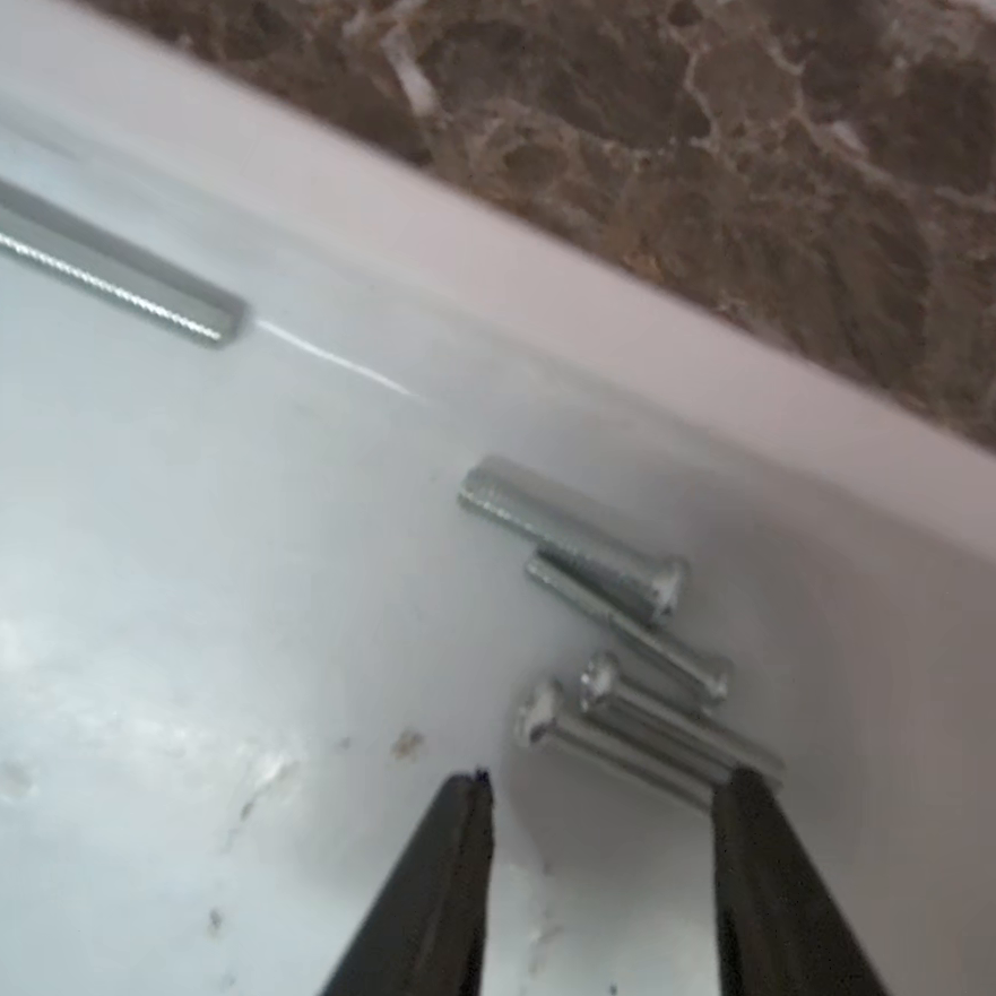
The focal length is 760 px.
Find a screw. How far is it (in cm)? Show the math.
Position in the image: (702, 669)
Opposite edges: (535, 554), (729, 689)
Size in the image = sqrt((729 - 535)^2 + (689 - 554)^2) = 236 px
Real size ≈ 3.4 cm
Distance from the camera = focal length * real size / size in the image = 760 * 3.4 / 236 = 10.9 cm
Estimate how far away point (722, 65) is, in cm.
10.9
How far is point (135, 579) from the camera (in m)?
0.100
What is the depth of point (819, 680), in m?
0.114
